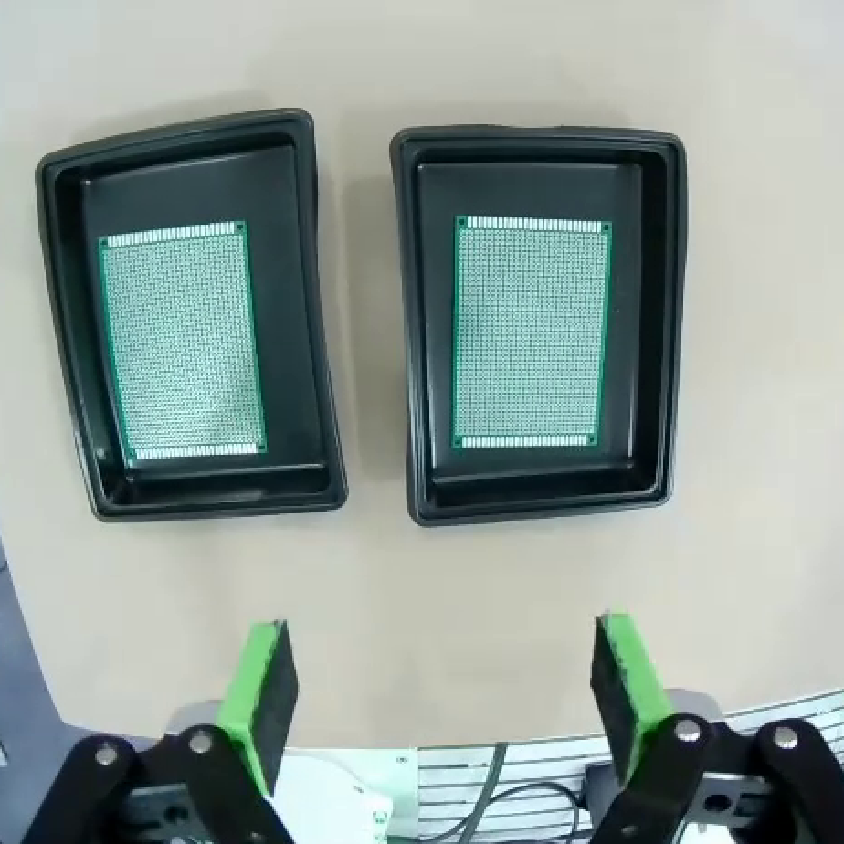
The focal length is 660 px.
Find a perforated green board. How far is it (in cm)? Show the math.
Pixel: (530, 274)
Endpoints: (529, 445), (533, 219)
Size in the image = √((533 - 529)² + (445 - 219)²) = 226 px
Real size ≈ 11.8 cm
Distance = focal length × real size / size in the image = 660 × 11.8 / 226 = 34.5 cm
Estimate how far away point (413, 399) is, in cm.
31.4
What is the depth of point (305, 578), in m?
0.37
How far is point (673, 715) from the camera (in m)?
0.10
